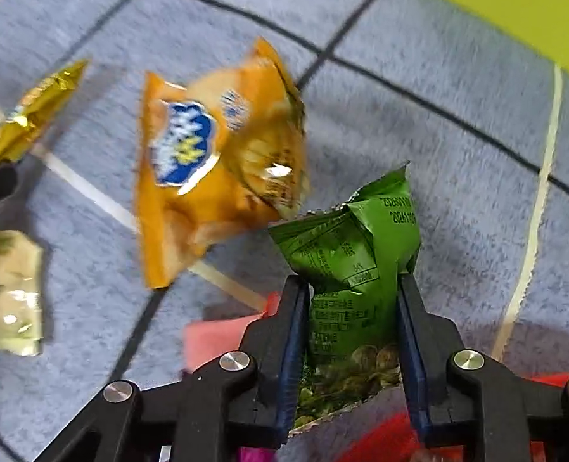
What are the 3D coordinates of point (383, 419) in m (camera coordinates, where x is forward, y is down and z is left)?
(0.171, 0.093, -0.044)

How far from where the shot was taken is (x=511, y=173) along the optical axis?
215 millimetres

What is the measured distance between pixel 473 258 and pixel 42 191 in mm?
250

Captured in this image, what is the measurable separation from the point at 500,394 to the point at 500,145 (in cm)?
20.5

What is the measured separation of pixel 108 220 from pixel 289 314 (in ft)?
0.45

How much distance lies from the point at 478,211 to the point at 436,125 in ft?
0.20

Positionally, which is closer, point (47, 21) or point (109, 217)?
point (109, 217)

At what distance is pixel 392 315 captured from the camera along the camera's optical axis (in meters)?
0.10

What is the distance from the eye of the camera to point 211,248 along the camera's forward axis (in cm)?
19.4

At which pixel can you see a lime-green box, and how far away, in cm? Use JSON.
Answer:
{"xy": [559, 7], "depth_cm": 20.8}

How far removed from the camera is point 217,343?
154 mm

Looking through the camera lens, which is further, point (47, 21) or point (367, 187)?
point (47, 21)

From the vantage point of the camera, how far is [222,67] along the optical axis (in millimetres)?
229

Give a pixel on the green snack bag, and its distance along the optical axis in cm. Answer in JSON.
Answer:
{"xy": [356, 261], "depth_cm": 10.4}

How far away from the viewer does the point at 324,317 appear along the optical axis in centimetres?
10.4

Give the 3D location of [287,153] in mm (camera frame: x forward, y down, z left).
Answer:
(180, -36, -1)

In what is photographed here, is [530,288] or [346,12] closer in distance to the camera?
[530,288]

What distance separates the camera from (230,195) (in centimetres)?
16.2

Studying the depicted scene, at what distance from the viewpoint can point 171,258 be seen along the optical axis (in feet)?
0.55
